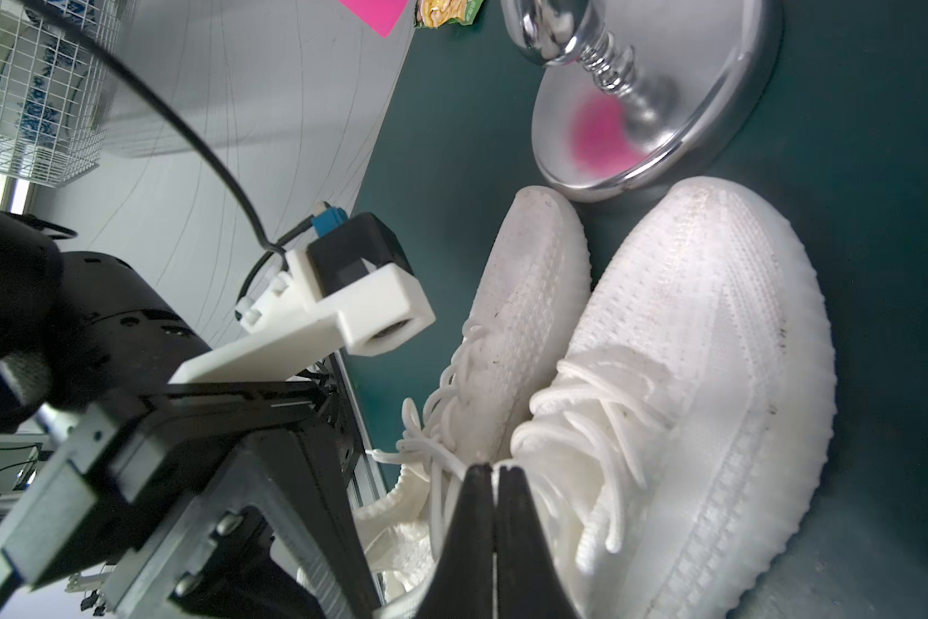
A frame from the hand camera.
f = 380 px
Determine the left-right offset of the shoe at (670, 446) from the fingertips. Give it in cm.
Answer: 6.4 centimeters to the right, approximately.
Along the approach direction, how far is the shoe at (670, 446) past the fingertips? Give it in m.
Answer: 0.030 meters in the pointing direction.
